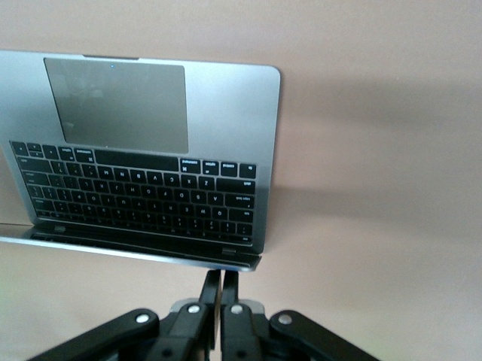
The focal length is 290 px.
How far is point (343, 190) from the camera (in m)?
0.299
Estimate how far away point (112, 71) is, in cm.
26.5
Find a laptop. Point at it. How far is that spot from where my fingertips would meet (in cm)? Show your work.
Where the fingertips would meet: at (223, 287), depth ≈ 16.4 cm
Laptop: at (139, 158), depth ≈ 30.4 cm
Ahead = object depth - fingertip depth = 30.4 - 16.4 = 14.0 cm
Right of the fingertips ≈ -9.7 cm
Down from the fingertips ≈ -8.4 cm
Total distance = √(ahead² + right² + down²) = √(14.0² + (-9.7)² + (-8.4)²) = 19.0 cm
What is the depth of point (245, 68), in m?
0.249
